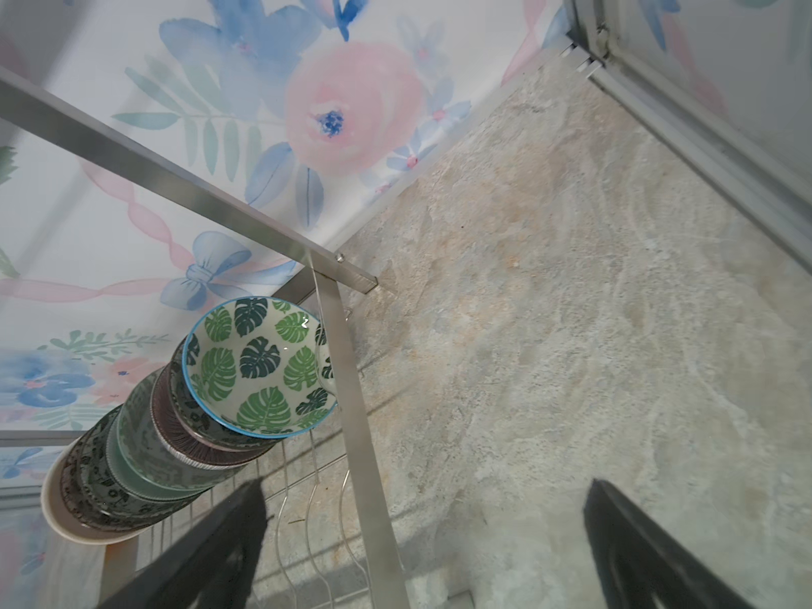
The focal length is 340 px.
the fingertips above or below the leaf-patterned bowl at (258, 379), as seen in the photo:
below
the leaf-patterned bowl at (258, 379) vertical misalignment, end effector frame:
11cm down
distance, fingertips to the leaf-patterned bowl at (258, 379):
26cm
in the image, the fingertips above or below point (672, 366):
below
